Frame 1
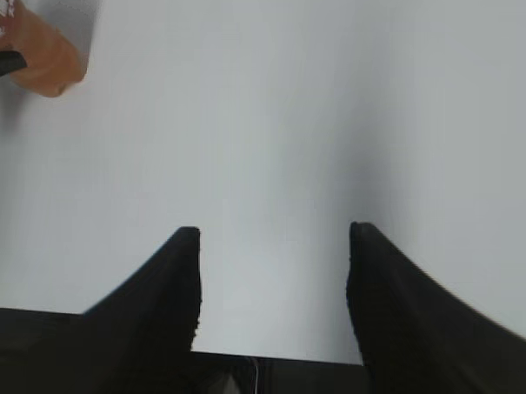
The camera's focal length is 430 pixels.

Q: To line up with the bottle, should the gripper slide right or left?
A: Left
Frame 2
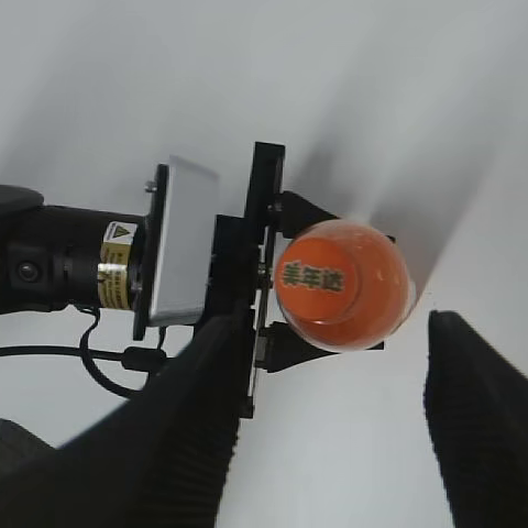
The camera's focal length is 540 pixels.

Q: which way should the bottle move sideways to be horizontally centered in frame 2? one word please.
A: Left
